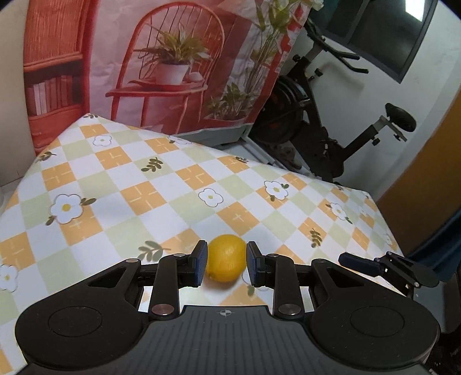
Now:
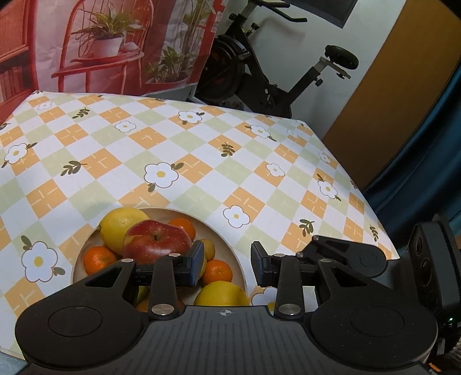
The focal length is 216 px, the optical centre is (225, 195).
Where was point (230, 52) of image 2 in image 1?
[290, 96]
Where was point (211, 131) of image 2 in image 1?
[298, 211]
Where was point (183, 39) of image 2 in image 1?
[248, 76]
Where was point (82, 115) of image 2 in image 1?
[154, 169]
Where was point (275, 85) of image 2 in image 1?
[335, 141]
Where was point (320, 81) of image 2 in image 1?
[377, 140]
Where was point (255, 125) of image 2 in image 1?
[333, 202]
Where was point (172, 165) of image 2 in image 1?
hidden
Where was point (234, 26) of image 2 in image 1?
[297, 69]
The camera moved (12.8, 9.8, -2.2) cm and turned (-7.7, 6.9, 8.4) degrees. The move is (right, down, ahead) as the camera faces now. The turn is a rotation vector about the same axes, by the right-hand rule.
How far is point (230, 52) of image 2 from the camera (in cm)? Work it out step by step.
In image 1: (290, 96)
Lens distortion: too large to triangulate
Estimated depth ≈ 115.1 cm
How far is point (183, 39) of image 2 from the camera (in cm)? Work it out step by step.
In image 1: (248, 76)
Lens distortion: too large to triangulate
Estimated depth ≈ 92.0 cm
